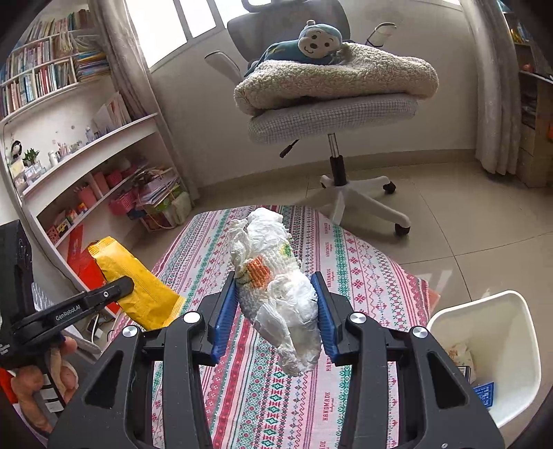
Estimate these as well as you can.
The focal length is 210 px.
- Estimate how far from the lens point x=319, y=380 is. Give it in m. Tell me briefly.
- Point x=319, y=380 has a depth from the camera of 0.223m.
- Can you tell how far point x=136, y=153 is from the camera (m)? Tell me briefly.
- The range from the camera to point x=136, y=153 is 1.259m.
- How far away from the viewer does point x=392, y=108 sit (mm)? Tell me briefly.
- Point x=392, y=108 lies at roughly 391mm from the camera.
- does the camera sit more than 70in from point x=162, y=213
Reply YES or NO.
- NO
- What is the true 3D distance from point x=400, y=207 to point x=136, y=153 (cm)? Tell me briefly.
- Between point x=400, y=207 and point x=136, y=153, the distance is 170.3cm.
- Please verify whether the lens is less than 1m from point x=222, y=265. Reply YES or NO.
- YES
